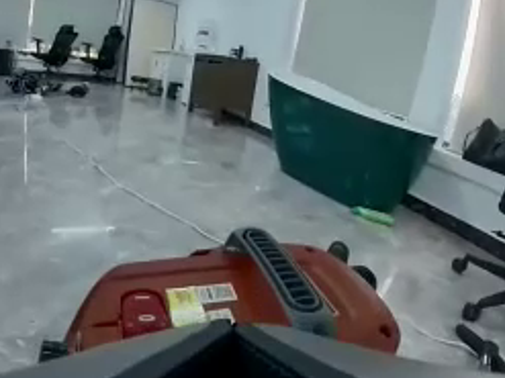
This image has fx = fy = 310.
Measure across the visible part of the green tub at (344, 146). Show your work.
Real span ≈ 96.7 cm
Edge pixels: (272, 118), (413, 179)
Span in pixels = sqrt((413 - 272)^2 + (179 - 118)^2) = 154 px
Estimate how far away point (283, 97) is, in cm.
197.9
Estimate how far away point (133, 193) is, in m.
1.389
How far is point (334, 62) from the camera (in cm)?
273.0
